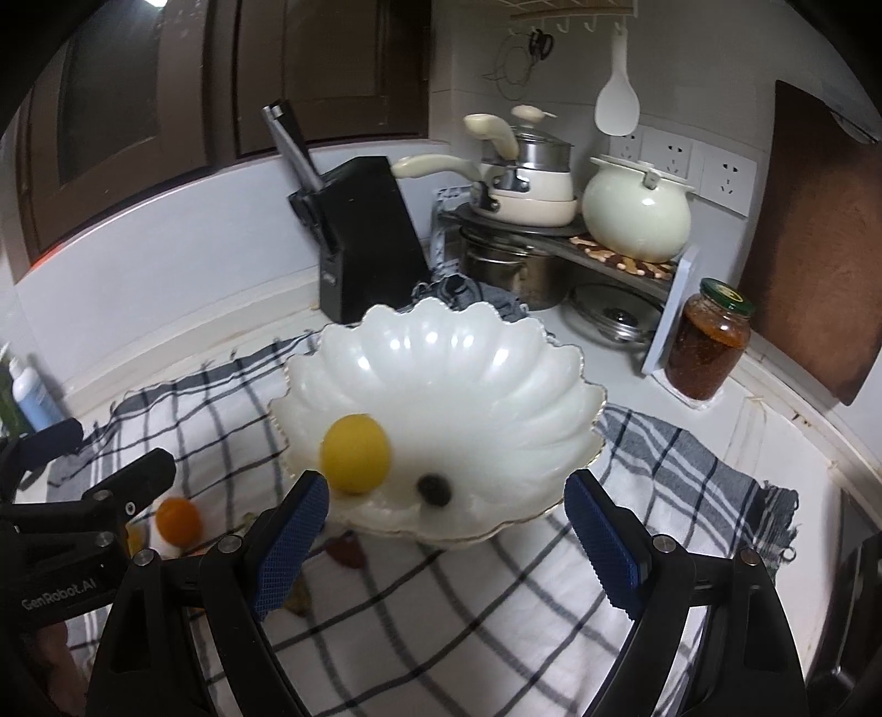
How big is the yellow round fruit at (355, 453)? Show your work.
Real size ≈ 6.3 cm
Opposite edges: (355, 414), (355, 496)
Size in pixels = 496 − 414 = 82 px
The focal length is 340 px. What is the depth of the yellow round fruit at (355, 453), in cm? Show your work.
Distance from the camera = focal length × real size ÷ size in pixels = 340 × 6.3 ÷ 82 = 26.1 cm
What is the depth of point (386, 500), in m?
0.255
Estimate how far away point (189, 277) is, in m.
0.370
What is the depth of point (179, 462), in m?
0.273
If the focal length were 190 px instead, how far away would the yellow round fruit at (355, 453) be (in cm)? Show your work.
Distance from the camera = focal length × real size ÷ size in pixels = 190 × 6.3 ÷ 82 = 14.6 cm
